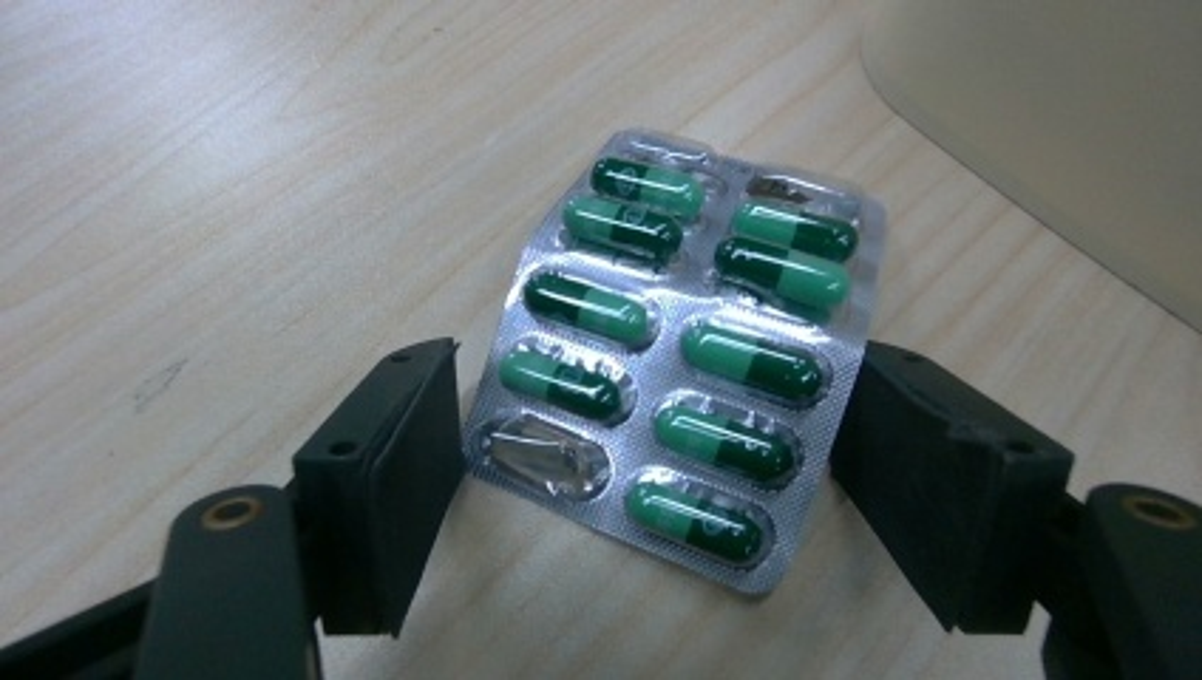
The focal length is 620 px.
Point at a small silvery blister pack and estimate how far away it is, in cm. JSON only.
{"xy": [673, 364], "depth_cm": 9.8}
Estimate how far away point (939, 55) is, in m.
0.117
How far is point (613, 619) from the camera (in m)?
0.098
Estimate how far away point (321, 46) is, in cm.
14.3
